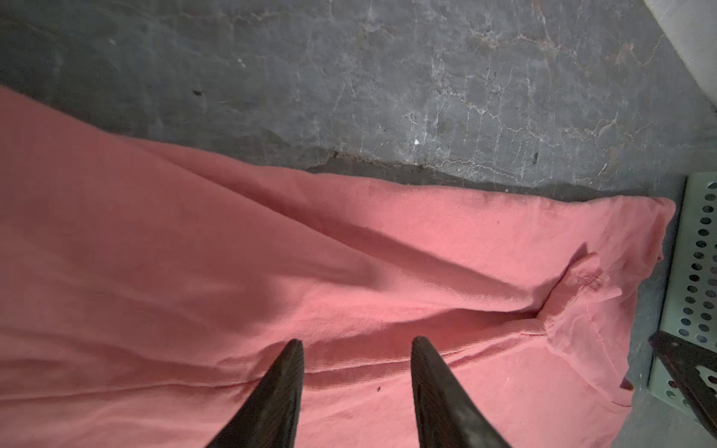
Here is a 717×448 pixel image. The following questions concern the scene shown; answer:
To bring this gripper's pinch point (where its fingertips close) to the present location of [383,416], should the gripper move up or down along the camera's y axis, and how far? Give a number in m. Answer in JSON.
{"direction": "down", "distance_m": 0.065}

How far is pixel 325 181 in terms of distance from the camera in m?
0.11

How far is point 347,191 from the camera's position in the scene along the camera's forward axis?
0.11 metres

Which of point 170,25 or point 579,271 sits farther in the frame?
point 579,271

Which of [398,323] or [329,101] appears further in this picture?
[398,323]

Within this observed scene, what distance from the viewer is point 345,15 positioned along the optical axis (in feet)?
0.38

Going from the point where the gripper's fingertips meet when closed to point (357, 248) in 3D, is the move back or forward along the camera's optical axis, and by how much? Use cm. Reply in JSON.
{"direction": "forward", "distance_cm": 2.5}

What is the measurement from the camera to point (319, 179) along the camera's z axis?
11.0cm

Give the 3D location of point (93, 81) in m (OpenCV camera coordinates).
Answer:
(-0.087, -0.040, 0.082)

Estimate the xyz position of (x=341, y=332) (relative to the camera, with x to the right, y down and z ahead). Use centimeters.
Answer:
(-0.8, 5.5, 12.4)

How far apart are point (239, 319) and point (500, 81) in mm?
196

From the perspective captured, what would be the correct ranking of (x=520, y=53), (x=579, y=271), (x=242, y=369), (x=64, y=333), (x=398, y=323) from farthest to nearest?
(x=579, y=271) > (x=520, y=53) > (x=398, y=323) > (x=242, y=369) > (x=64, y=333)

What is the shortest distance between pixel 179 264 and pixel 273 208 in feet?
0.12

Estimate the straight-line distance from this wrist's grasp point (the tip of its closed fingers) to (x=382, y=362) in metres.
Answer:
0.04

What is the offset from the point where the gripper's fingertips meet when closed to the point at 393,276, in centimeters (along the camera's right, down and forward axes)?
(1.7, -2.3, 2.5)

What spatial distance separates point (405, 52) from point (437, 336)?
148 millimetres

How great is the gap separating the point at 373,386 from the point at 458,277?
0.07 meters

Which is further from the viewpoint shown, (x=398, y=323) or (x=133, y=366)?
(x=398, y=323)

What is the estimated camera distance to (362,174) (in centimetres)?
12.8

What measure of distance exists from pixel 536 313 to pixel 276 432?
203 mm

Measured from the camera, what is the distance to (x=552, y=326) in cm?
18.3

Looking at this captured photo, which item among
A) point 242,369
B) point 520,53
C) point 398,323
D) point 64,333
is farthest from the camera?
point 520,53

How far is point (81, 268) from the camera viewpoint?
0.245ft

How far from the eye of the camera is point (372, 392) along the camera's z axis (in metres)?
0.13

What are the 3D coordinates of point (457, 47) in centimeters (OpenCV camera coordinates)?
(5.8, -9.1, 14.6)

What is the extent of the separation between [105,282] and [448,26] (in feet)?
0.61

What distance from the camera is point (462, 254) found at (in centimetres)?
15.4
